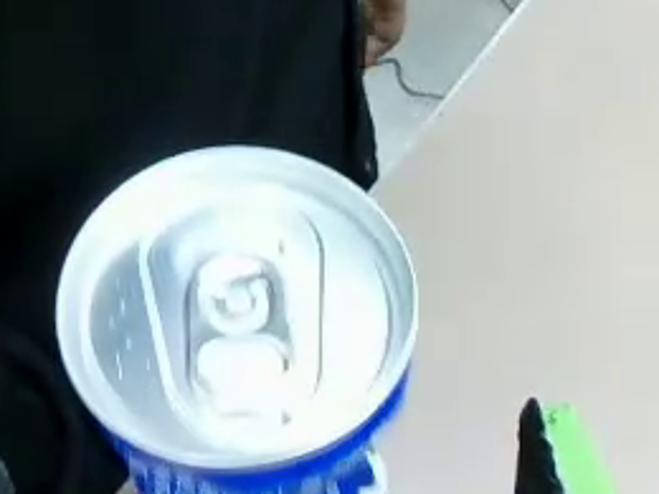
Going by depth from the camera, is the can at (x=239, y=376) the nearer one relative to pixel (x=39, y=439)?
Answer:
Yes.
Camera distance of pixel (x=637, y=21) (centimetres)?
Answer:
Looks like 35.3 cm.
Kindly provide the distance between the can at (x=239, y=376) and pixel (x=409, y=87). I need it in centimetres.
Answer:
Roughly 145.6 cm in a straight line.
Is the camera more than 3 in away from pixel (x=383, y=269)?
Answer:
Yes.
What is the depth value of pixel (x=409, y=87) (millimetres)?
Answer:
Estimated at 1542 mm.
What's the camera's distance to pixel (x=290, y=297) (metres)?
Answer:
That's 0.129 m.
